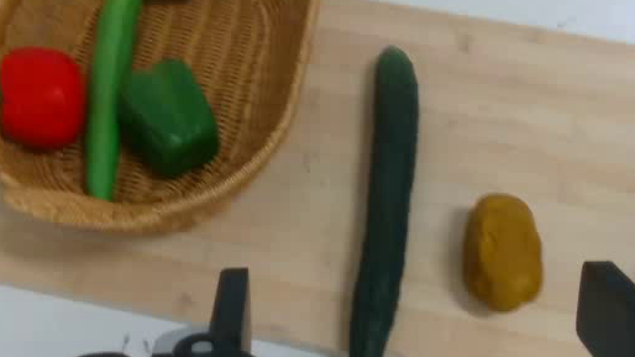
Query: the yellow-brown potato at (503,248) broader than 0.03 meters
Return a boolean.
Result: True
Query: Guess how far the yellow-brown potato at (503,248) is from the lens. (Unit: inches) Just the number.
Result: 21.5
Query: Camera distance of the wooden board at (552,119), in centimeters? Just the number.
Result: 66.6
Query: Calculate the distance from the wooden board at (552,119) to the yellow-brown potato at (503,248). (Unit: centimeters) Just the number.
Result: 17.8
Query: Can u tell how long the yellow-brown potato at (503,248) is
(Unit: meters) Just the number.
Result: 0.090
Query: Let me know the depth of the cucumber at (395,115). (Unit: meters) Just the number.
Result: 0.617
